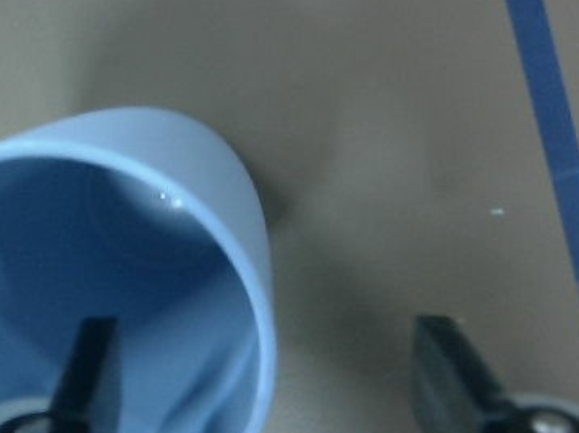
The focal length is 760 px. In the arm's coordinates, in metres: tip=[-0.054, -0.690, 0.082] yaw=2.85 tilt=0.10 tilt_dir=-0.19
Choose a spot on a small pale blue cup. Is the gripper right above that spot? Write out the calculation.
Small pale blue cup: pixel (65, 319)
Spot straight below the gripper: (268, 353)
Error right in the picture ≈ -0.056 m
Error up in the picture ≈ -0.008 m (measured parallel to the ground, though from here the point appears above the landing spot)
Picture right, in the arm's axes = (cos(yaw), sin(yaw)) = (cos(2.85), sin(2.85)) = (-0.958, 0.287)
Picture up, in the arm's axes = (-sin(yaw), cos(yaw)) = (-0.287, -0.958)
Move = error right × picture right + error up × picture up = -0.056 × (-0.958, 0.287) + (-0.008) × (-0.287, -0.958) = (0.056, -0.008) m
New position = tip + move = (-0.054, -0.690) + (0.056, -0.008) = (0.002, -0.698) m
Distance to move = √(0.056² + (-0.008)²) = 0.057 m
Lined up (within 0.02 m)? 0.057 ≥ 0.02, so no
